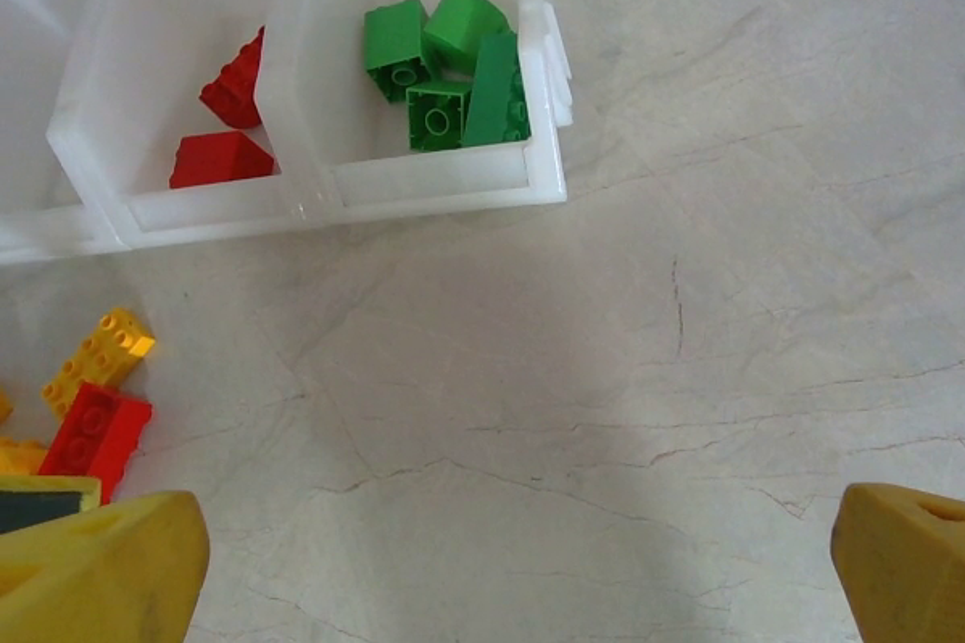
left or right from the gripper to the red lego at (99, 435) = Left
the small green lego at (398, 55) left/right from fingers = 0.06 m left
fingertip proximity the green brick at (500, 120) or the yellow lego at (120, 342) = The green brick
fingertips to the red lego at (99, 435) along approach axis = 0.18 m
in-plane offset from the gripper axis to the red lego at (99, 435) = 0.21 m left / 0.13 m down
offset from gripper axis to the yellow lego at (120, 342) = 0.21 m left / 0.11 m down
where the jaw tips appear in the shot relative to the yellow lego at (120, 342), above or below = Below
